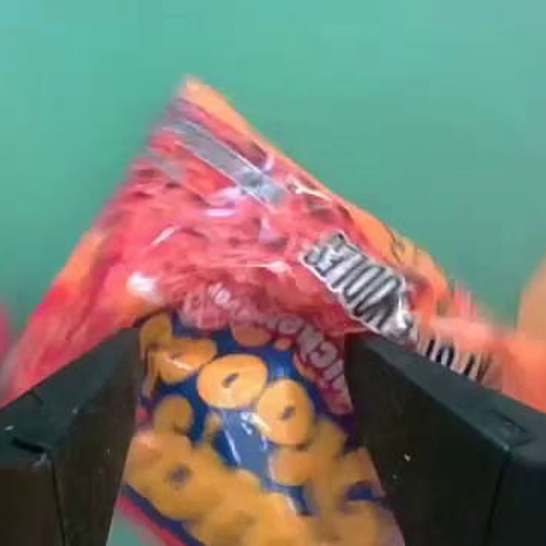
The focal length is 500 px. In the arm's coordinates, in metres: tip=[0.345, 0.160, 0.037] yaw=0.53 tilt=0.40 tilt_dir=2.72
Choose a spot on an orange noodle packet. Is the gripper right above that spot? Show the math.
Orange noodle packet: at (255, 288)
Going straight down, the gripper lands at: (255, 357)
Error right in the image ≈ 0.001 m
Error up in the image ≈ 0.016 m
Image right, in the arm's axes = (cos(yaw), sin(yaw)) = (cos(0.53), sin(0.53)) = (0.863, 0.506)
Image up, in the arm's axes = (-sin(yaw), cos(yaw)) = (-0.506, 0.863)
Move = error right × image right + error up × image up = 0.001 × (0.863, 0.506) + 0.016 × (-0.506, 0.863) = (-0.007, 0.014) m
Target = tip + move = (0.345, 0.160) + (-0.007, 0.014) = (0.338, 0.174) m
Length of the move = √((-0.007)² + 0.014²) = 0.016 m
Lined up (within 0.02 m)? 0.016 < 0.02, so yes
